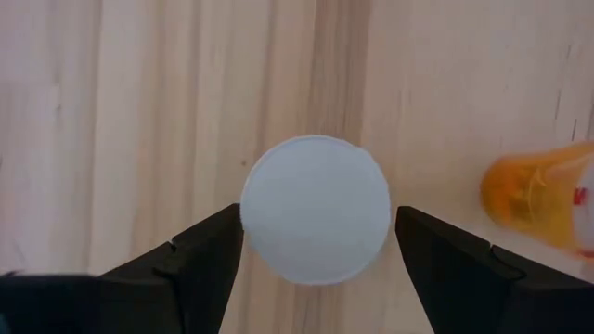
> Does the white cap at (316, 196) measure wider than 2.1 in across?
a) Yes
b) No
b
